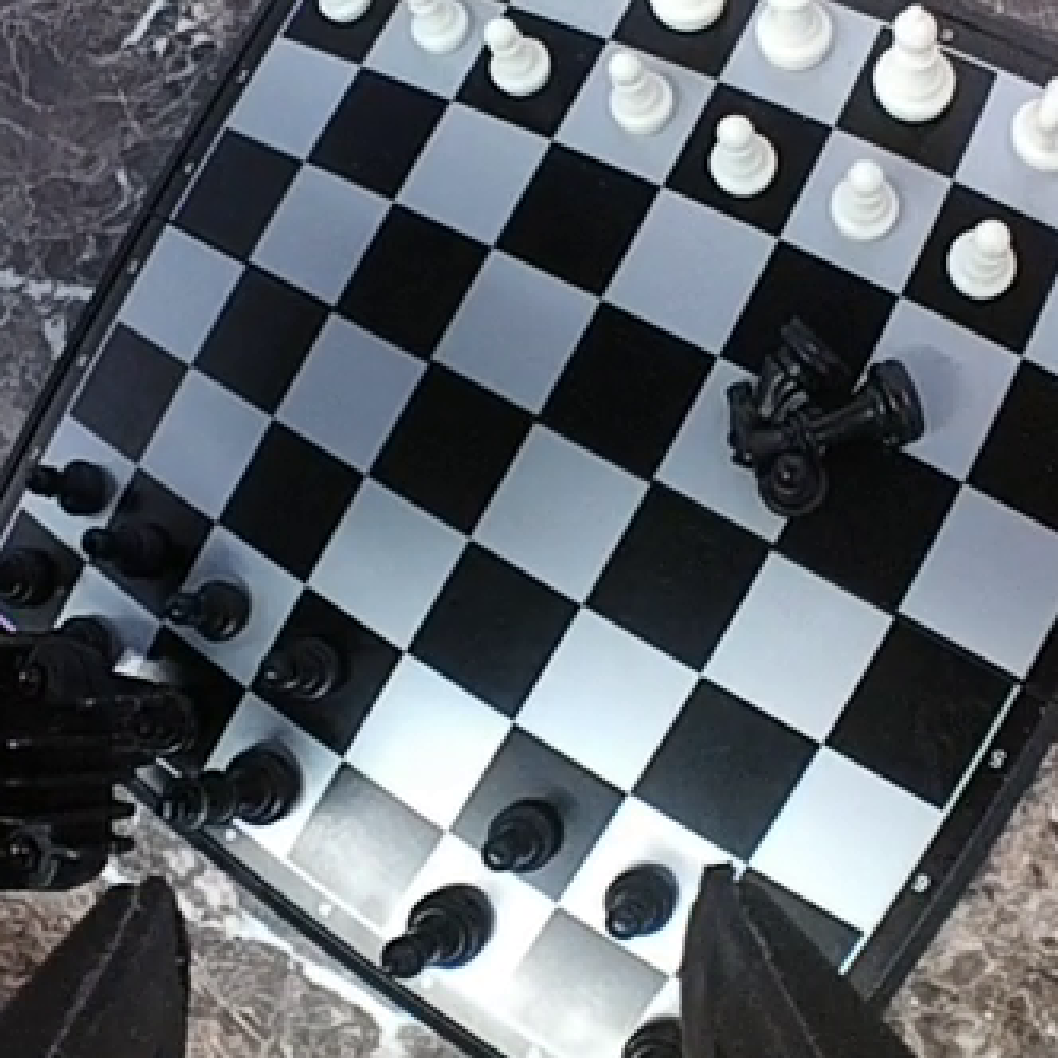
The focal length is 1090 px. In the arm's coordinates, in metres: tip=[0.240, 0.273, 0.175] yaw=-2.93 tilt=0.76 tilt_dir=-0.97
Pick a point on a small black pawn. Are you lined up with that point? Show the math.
Small black pawn: pixel (81, 485)
Spot straight below the gripper: (663, 770)
Gap right in the picture ≈ -0.156 m
Gap up in the picture ≈ 0.071 m
Picture right, in the arm's axes = (cos(yaw), sin(yaw)) = (cos(-2.93), sin(-2.93)) = (-0.978, -0.210)
Picture up, in the arm's axes = (-sin(yaw), cos(yaw)) = (0.210, -0.978)
Move = gap right × picture right + gap up × picture up = -0.156 × (-0.978, -0.210) + 0.071 × (0.210, -0.978) = (0.167, -0.037) m
New position = tip + move = (0.240, 0.273) + (0.167, -0.037) = (0.407, 0.236) m
Length of the move = √(0.167² + (-0.037)²) = 0.171 m
Lined up (within 0.02 m)? 0.171 ≥ 0.02, so no
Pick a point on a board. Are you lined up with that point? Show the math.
Board: pixel (406, 352)
Spot straight below the gripper: (663, 770)
Gap right in the picture ≈ -0.060 m
Gap up in the picture ≈ 0.101 m
Picture right, in the arm's axes = (cos(yaw), sin(yaw)) = (cos(-2.93), sin(-2.93)) = (-0.978, -0.210)
Picture up, in the arm's axes = (-sin(yaw), cos(yaw)) = (0.210, -0.978)
Move = gap right × picture right + gap up × picture up = -0.060 × (-0.978, -0.210) + 0.101 × (0.210, -0.978) = (0.080, -0.086) m
New position = tip + move = (0.240, 0.273) + (0.080, -0.086) = (0.320, 0.187) m
Length of the move = √(0.080² + (-0.086)²) = 0.117 m
Lined up (within 0.02 m)? 0.117 ≥ 0.02, so no
